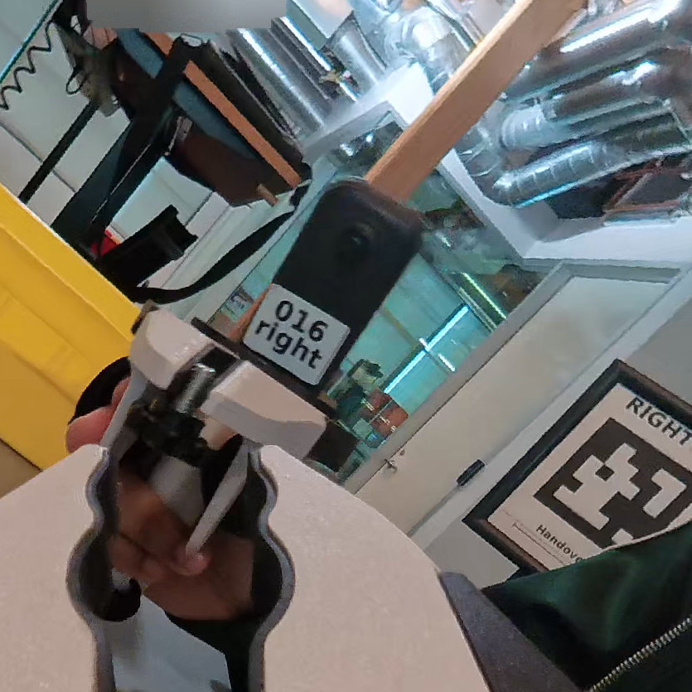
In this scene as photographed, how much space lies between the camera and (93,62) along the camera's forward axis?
1.929 meters

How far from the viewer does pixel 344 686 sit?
0.071 m

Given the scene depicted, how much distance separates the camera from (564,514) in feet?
3.325

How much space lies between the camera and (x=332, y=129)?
5.384 m

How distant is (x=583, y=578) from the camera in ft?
1.435

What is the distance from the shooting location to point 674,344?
3.320 meters

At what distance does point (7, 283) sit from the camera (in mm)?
358

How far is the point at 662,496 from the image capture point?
3.286 ft
